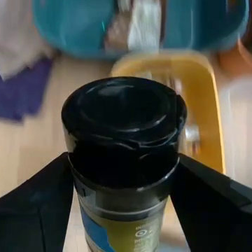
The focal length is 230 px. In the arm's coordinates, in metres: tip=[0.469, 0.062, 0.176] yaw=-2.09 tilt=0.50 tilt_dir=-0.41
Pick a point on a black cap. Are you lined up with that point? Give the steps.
Black cap: pixel (122, 112)
Where the gripper would land: (117, 165)
Error right in the image: about 0.002 m
Error up in the image: about 0.019 m
Image right, in the arm's axes = (cos(yaw), sin(yaw)) = (cos(-2.09), sin(-2.09)) = (-0.496, -0.868)
Image up, in the arm's axes = (-sin(yaw), cos(yaw)) = (0.868, -0.496)
Move = error right * image right + error up * image up = 0.002 * (-0.496, -0.868) + 0.019 * (0.868, -0.496) = (0.015, -0.011) m
Goal = tip + move = (0.469, 0.062) + (0.015, -0.011) = (0.484, 0.051) m
Length of the move = sqrt(0.015^2 + (-0.011)^2) = 0.019 m
Lined up (within 0.02 m)? 0.019 < 0.02, so yes
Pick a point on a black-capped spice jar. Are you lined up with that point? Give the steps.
Black-capped spice jar: pixel (124, 133)
Where the gripper would land: (117, 165)
Error right in the image: about 0.002 m
Error up in the image: about 0.011 m
Image right, in the arm's axes = (cos(yaw), sin(yaw)) = (cos(-2.09), sin(-2.09)) = (-0.496, -0.868)
Image up, in the arm's axes = (-sin(yaw), cos(yaw)) = (0.868, -0.496)
Move = error right * image right + error up * image up = 0.002 * (-0.496, -0.868) + 0.011 * (0.868, -0.496) = (0.009, -0.007) m
Goal = tip + move = (0.469, 0.062) + (0.009, -0.007) = (0.478, 0.055) m
Length of the move = sqrt(0.009^2 + (-0.007)^2) = 0.011 m
Lined up (within 0.02 m)? 0.011 < 0.02, so yes
